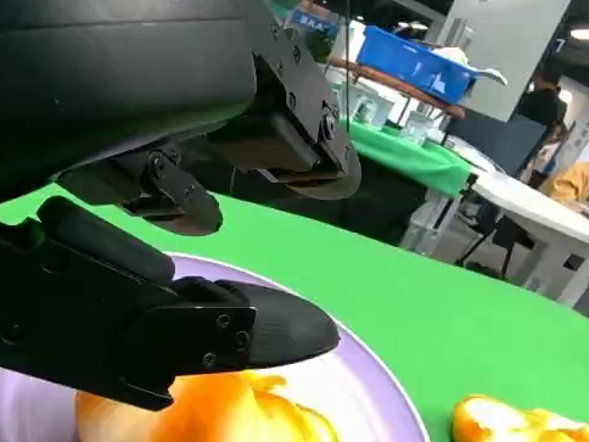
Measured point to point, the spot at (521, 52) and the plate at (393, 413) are 119.9 cm apart.
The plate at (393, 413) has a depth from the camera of 24.3 cm.
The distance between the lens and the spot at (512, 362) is 39.9 cm.
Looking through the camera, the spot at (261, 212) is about 50.2 cm away.
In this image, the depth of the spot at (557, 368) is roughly 42.8 cm.
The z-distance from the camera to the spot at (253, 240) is 42.3 cm.
